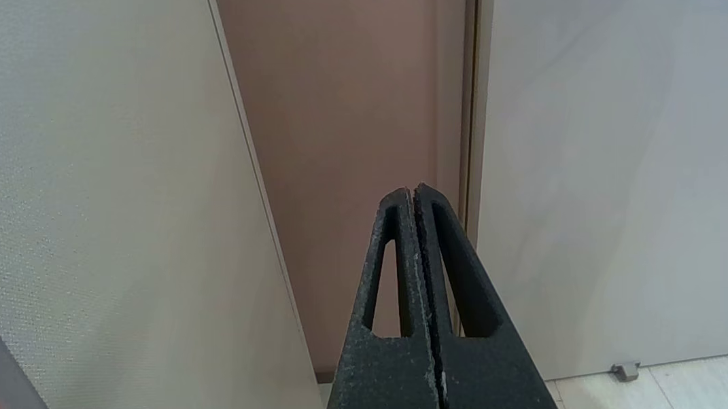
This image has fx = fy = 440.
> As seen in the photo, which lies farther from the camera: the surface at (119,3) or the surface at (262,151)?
surface at (262,151)
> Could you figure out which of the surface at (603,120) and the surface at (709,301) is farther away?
surface at (709,301)
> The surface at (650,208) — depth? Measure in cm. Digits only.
65.3
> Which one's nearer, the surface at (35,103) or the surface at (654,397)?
surface at (35,103)
